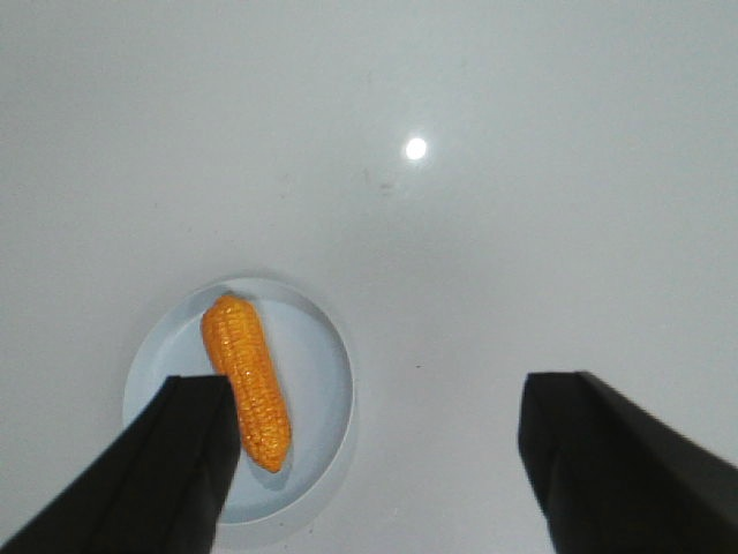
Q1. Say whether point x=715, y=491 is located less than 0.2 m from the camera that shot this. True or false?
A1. True.

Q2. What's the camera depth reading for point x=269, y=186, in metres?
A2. 0.503

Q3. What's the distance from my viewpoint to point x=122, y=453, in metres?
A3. 0.088

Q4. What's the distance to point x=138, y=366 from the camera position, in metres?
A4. 0.458

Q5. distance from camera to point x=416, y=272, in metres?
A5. 0.467

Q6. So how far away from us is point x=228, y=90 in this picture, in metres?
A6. 0.534

